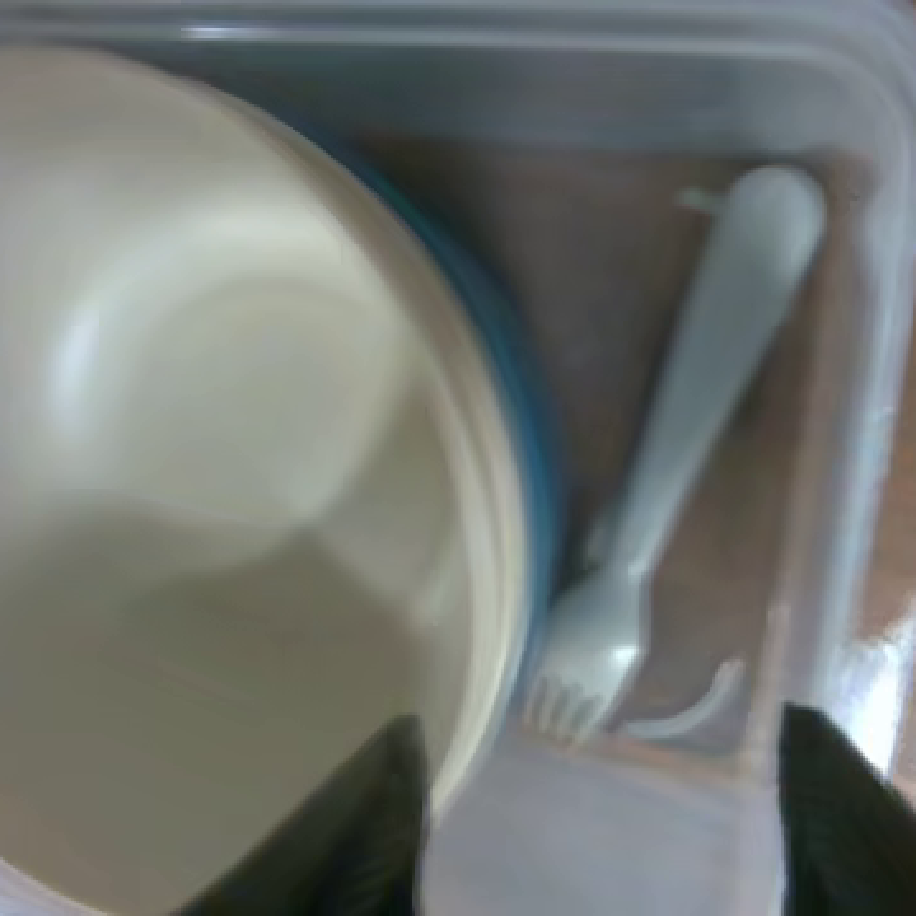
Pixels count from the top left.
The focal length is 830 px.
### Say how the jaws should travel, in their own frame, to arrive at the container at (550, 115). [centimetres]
0.8 cm to the left, then 6.3 cm up, then 14.5 cm forward

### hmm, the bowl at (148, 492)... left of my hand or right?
Left

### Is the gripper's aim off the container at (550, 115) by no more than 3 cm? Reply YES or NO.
NO

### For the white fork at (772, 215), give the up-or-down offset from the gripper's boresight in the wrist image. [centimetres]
4.3 cm up

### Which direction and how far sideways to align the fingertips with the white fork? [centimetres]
4.3 cm to the right

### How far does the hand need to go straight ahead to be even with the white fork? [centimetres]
About 12.1 cm

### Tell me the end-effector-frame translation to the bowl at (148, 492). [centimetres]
11.7 cm to the left, then 3.0 cm down, then 12.5 cm forward

